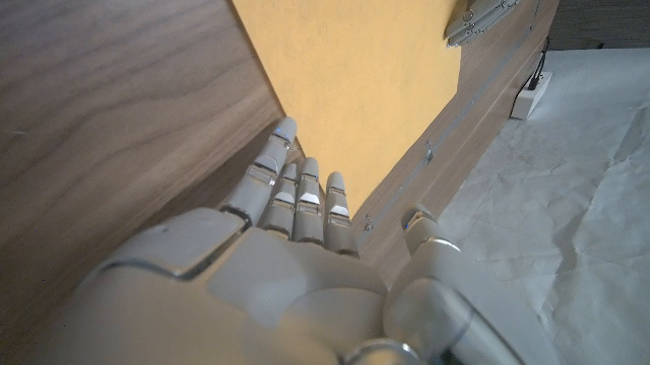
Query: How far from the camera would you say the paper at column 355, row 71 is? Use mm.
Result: Approximately 213 millimeters
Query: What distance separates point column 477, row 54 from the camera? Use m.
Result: Approximately 0.377 meters
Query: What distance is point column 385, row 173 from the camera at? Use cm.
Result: Approximately 32.2 centimeters
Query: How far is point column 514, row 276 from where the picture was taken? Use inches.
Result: Approximately 17.3 inches
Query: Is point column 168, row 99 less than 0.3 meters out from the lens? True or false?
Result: True
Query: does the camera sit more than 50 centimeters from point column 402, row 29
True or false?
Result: False
